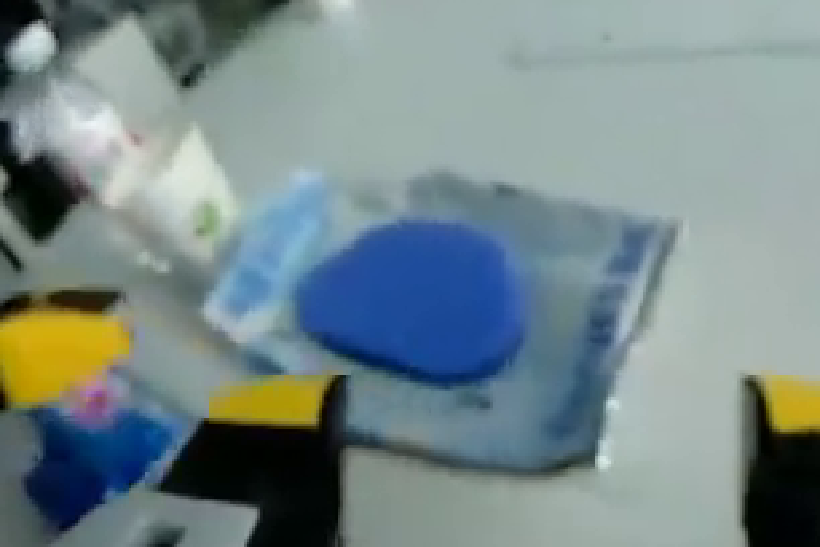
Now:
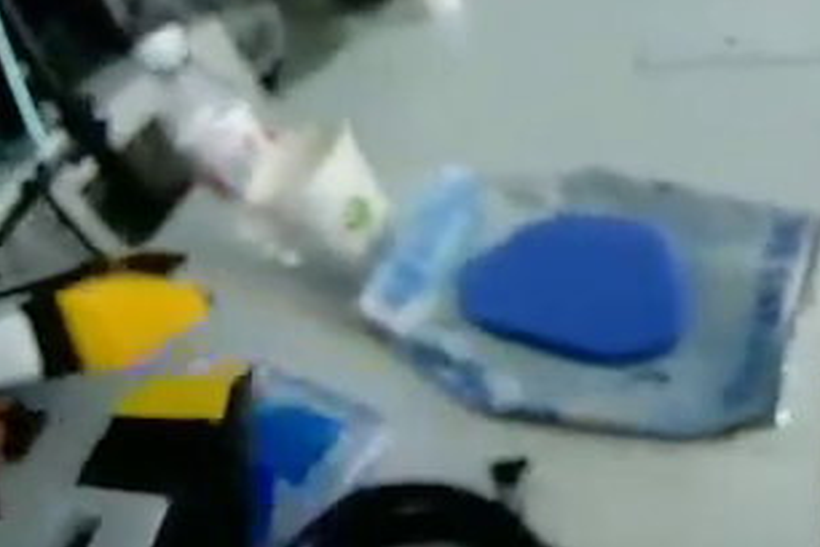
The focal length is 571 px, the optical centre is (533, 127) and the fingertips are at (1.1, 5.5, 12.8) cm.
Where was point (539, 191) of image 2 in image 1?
[386, 196]
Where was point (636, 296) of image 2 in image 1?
[469, 310]
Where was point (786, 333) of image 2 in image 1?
[616, 361]
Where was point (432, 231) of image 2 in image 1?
[282, 238]
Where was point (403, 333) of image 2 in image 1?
[241, 344]
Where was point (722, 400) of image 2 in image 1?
[543, 434]
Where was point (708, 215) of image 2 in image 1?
[553, 223]
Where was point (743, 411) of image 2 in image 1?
[564, 447]
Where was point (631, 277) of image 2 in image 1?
[465, 290]
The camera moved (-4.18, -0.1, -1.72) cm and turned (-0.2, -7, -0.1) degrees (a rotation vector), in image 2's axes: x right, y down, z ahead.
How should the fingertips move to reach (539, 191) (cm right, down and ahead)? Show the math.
In image 1: (386, 196)
Lens distortion: small
Without the rotation = (386, 196) rotated by (0.2, 7, 0.1) degrees = (458, 192)
Shift in x = 458 - 539 = -81 px
Pixels from centre = 458 - 533 = -75 px
Depth = (focal length × move right - pixels from centre × move ahead) / shift = (571 × (-4.18) - (-75) × (-1.72)) / (-81) = (-2386.78 - 129) / (-81) = -2515.78 / (-81) = 31.1 cm
Right of the camera = (x - centre x) × depth / focal length = (539 - 533) × 31.1 / 571 = 0.3 cm
Down from the camera = (y - centre y) × depth / focal length = (191 - 127) × 31.1 / 571 = 3.5 cm
Offset = (right, down, depth) - fingertips = (0.3, 3.5, 31.1) - (1.1, 5.5, 12.8) = (-0.8, -2.0, 18.3) cm
Between the fingers? no
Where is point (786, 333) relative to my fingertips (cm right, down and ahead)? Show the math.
In image 1: (616, 361)
Lens distortion: too large to triangulate
Depth ≈ 17.2 cm
Right of the camera ≈ 8.6 cm
Down from the camera ≈ 7.0 cm
Offset = (right, down, depth) - fingertips = (8.6, 7.0, 17.2) - (1.1, 5.5, 12.8) = (7.5, 1.5, 4.4) cm
Between the fingers? no
